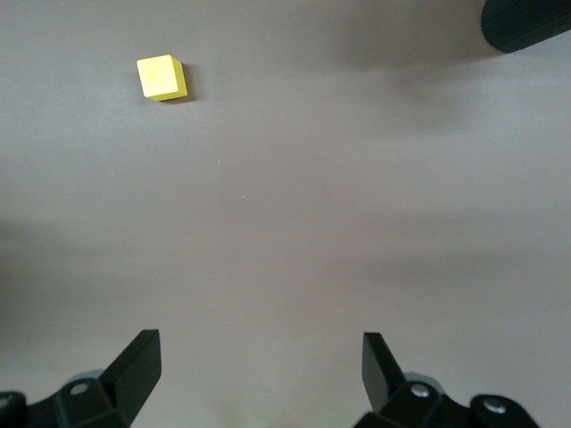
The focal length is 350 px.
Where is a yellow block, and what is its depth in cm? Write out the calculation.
Position in the image: (161, 75)
Edges: (141, 82), (183, 73)
Size in the image = √((183 − 141)² + (82 − 73)²) = 43 px
Actual size ≈ 6.0 cm
Distance from the camera = focal length × actual size ÷ size in the image = 350 × 6.0 ÷ 43 = 48.8 cm
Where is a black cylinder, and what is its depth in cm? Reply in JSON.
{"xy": [514, 24], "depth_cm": 44.0}
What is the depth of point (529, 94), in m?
0.522
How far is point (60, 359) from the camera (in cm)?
62.0
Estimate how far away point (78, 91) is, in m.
0.522
